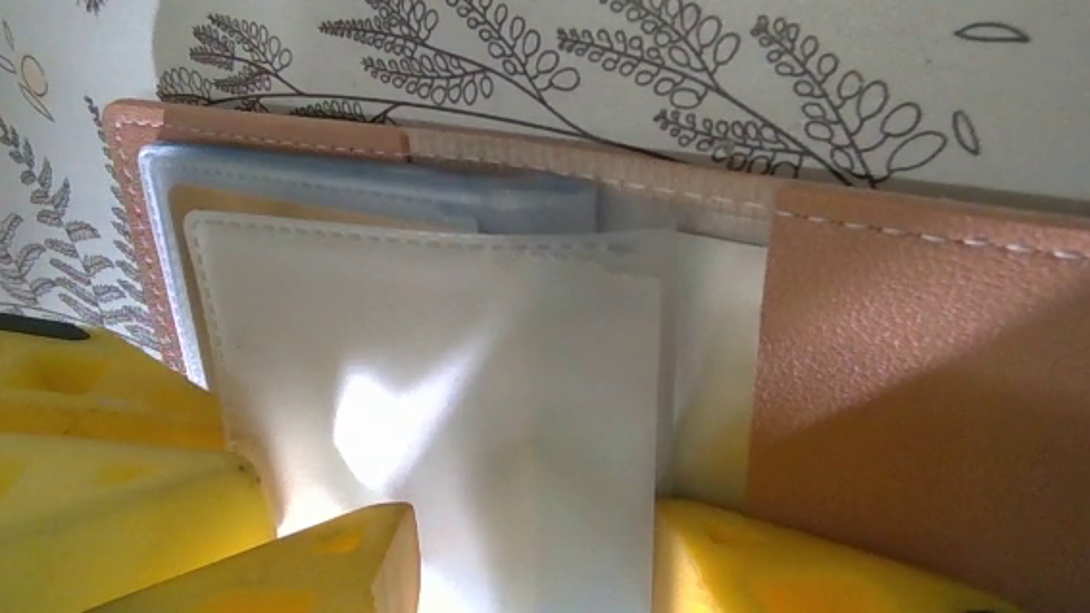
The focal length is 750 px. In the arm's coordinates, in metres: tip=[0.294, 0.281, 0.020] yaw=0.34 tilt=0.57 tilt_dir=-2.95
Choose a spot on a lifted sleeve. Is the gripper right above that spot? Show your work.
Lifted sleeve: pixel (466, 389)
Going straight down, the gripper lands at: (537, 534)
Error right in the picture ≈ -0.008 m
Error up in the picture ≈ 0.020 m
Picture right, in the arm's axes = (cos(yaw), sin(yaw)) = (cos(0.34), sin(0.34)) = (0.943, 0.333)
Picture up, in the arm's axes = (-sin(yaw), cos(yaw)) = (-0.333, 0.943)
Move = error right × picture right + error up × picture up = -0.008 × (0.943, 0.333) + 0.020 × (-0.333, 0.943) = (-0.014, 0.016) m
Target = tip + move = (0.294, 0.281) + (-0.014, 0.016) = (0.280, 0.297) m
Distance to move = √((-0.014)² + 0.016²) = 0.021 m
Lined up (within 0.02 m)? 0.021 ≥ 0.02, so no
